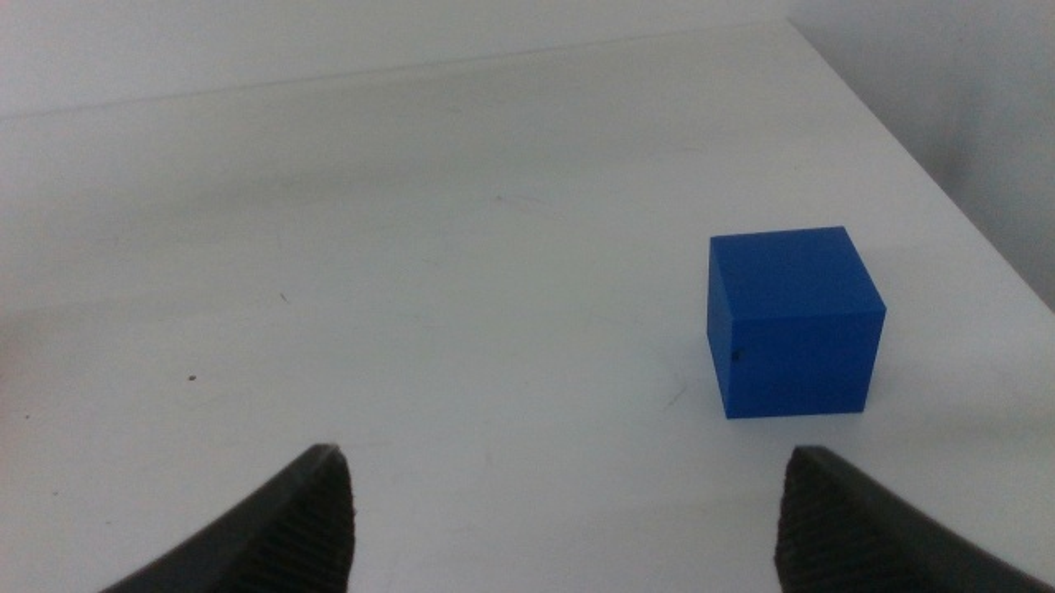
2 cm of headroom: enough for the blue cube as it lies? nope
